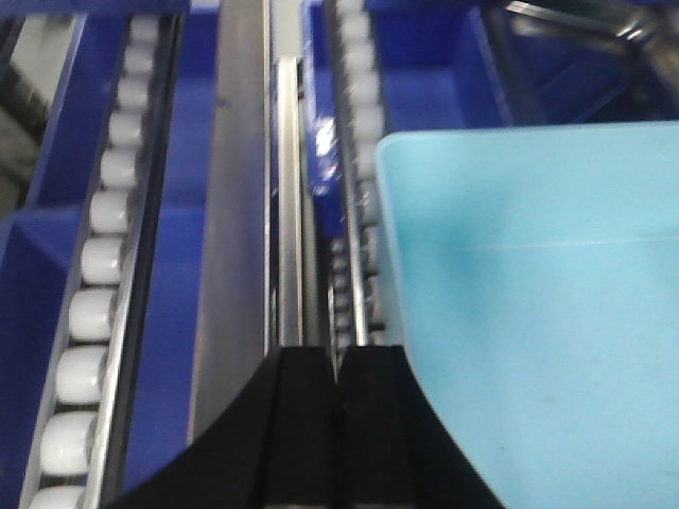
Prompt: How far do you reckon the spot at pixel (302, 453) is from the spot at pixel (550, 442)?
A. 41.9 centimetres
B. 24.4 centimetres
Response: B. 24.4 centimetres

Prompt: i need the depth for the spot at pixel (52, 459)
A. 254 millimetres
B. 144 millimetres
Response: A. 254 millimetres

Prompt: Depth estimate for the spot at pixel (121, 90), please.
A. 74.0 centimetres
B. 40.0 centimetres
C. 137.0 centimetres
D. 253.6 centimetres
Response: B. 40.0 centimetres

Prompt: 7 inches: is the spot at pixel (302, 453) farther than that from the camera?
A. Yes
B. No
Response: B. No

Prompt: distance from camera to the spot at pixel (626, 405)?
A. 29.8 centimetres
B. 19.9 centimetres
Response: A. 29.8 centimetres

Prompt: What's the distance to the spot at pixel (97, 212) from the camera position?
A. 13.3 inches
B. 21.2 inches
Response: A. 13.3 inches

